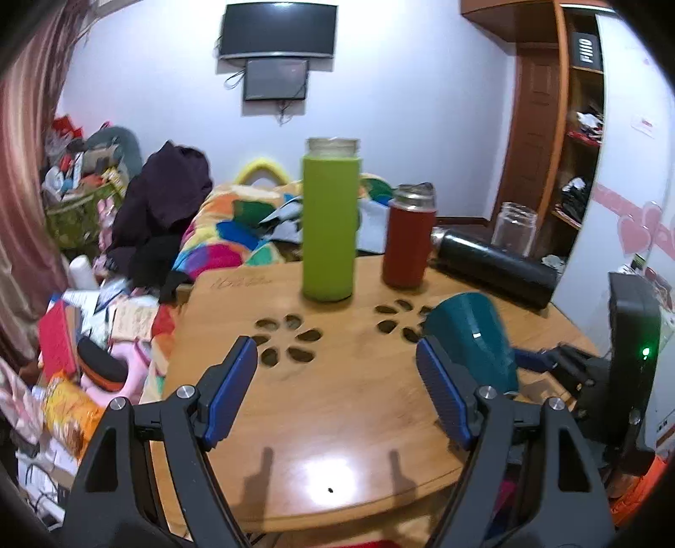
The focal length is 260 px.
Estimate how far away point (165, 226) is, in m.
0.700
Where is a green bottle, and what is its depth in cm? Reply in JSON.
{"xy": [331, 164], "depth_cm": 22.5}
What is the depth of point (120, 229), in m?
0.677
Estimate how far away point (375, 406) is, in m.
0.182
